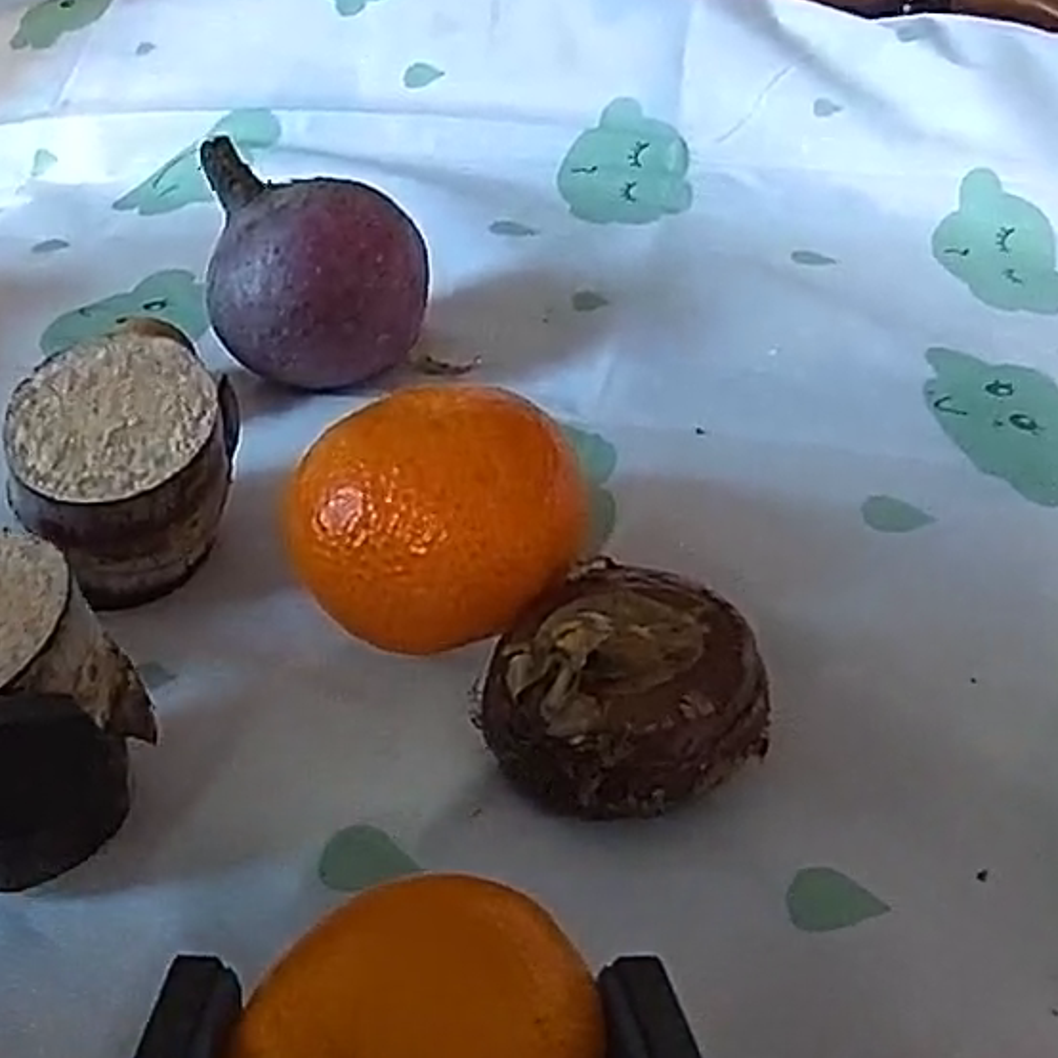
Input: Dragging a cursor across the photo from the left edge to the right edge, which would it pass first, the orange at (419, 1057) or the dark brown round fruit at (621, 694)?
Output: the orange
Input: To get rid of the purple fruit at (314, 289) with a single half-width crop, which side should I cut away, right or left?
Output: left
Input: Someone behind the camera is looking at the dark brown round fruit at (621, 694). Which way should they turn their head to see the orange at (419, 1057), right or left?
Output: left
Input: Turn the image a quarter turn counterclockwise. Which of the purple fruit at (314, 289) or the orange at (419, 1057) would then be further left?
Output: the purple fruit
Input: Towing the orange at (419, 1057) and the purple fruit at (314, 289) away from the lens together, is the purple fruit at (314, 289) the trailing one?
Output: no
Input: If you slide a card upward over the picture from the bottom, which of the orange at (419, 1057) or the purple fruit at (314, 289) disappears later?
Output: the purple fruit
